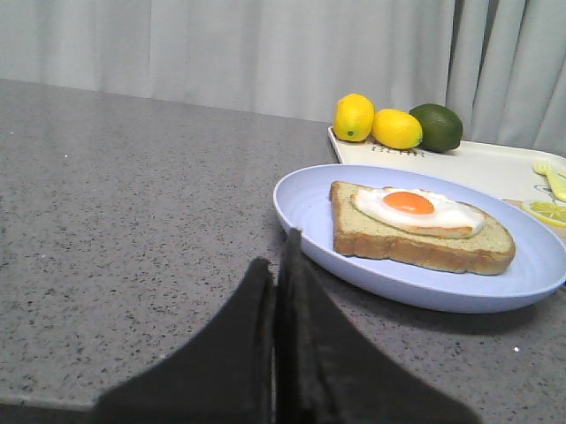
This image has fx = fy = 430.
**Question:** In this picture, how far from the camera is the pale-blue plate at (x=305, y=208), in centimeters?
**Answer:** 38 cm

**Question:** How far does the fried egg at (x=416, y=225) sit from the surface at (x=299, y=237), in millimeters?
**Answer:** 217 mm

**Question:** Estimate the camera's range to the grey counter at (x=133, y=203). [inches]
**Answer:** 15 in

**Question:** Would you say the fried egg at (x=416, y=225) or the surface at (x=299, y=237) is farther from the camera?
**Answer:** The fried egg at (x=416, y=225)

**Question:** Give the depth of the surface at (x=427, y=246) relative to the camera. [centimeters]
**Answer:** 32 cm

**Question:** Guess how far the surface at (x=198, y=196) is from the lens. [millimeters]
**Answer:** 402 mm

